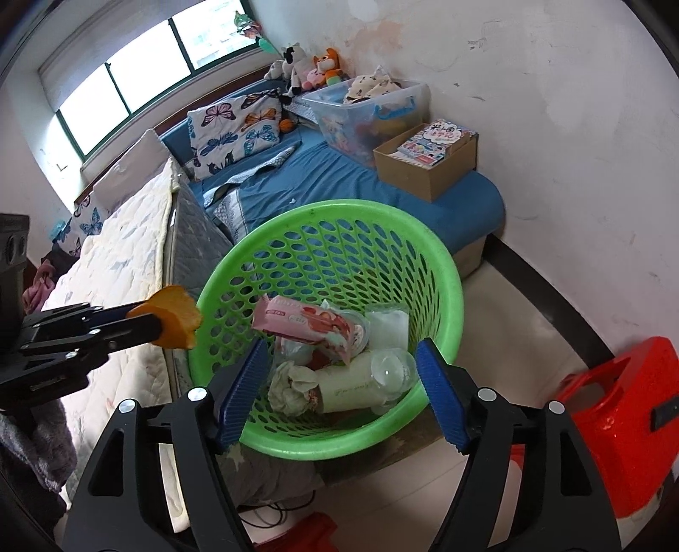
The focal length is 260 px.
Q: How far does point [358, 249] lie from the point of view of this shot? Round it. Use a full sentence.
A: Point [358, 249] has a depth from the camera of 34 centimetres.
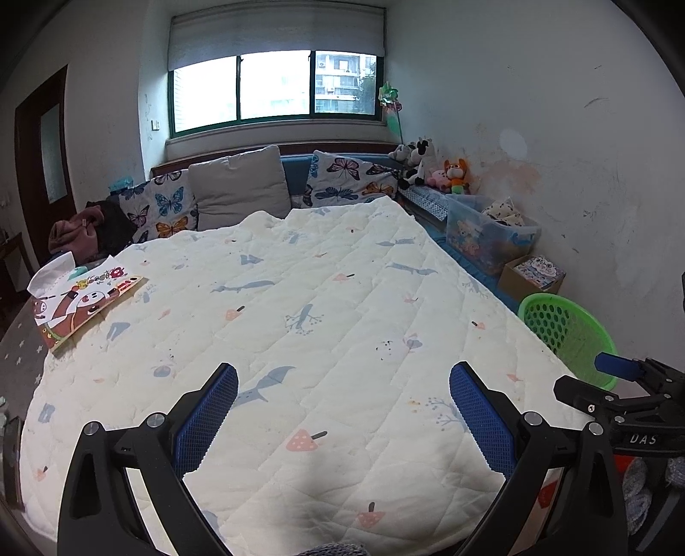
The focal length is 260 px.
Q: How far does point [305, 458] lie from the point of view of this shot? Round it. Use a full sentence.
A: Point [305, 458] has a depth from the camera of 19 centimetres.
